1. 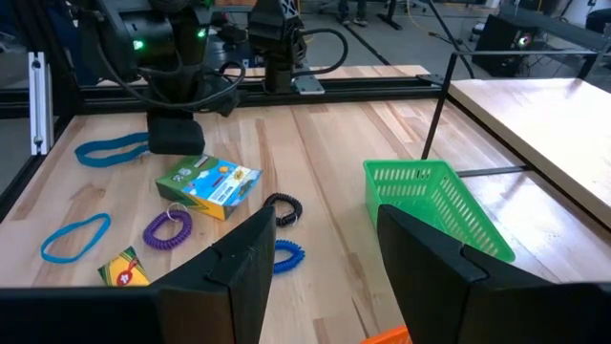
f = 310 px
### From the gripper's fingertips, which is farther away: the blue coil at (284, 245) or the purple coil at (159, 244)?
The purple coil.

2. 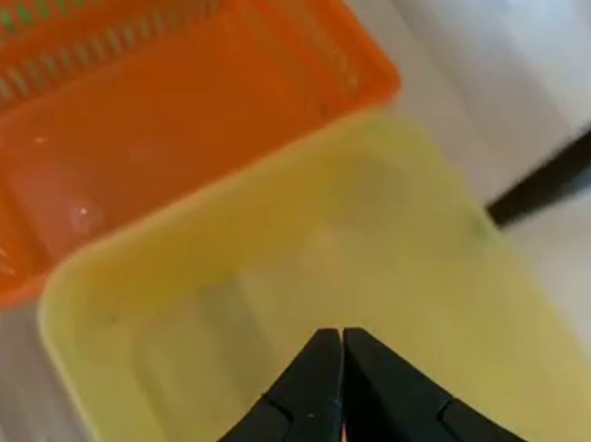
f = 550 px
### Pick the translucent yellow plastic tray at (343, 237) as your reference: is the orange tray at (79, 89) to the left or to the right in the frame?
Left.

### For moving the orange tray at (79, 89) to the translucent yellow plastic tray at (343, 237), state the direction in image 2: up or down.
Down.

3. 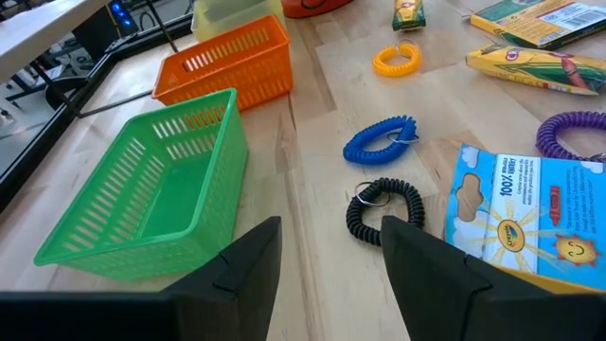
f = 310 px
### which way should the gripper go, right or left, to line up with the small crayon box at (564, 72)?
Right.

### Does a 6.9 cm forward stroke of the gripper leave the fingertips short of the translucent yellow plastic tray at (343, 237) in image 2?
Yes.

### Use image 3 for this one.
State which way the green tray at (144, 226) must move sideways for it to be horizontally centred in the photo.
Right.

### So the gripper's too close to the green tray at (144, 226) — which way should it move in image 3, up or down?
Up.

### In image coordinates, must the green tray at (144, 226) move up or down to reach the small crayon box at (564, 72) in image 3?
Up.

